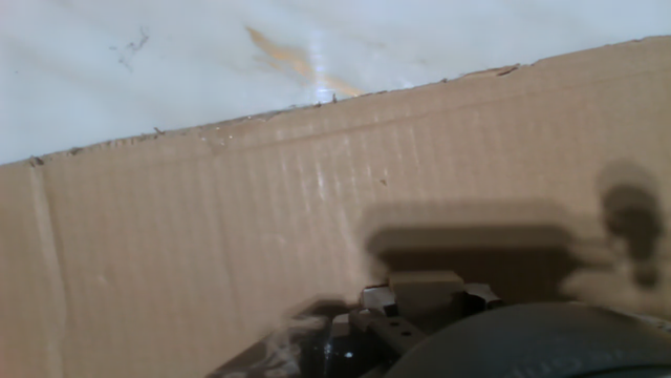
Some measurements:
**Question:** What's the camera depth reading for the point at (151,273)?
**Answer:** Around 22.8 cm

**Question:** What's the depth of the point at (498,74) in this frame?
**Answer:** Around 22.6 cm

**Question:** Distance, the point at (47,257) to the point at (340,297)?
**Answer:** Around 14.1 cm

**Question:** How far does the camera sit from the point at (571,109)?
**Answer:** Around 22.5 cm

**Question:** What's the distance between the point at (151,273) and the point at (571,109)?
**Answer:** Around 21.4 cm

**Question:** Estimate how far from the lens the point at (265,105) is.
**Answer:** Around 23.1 cm

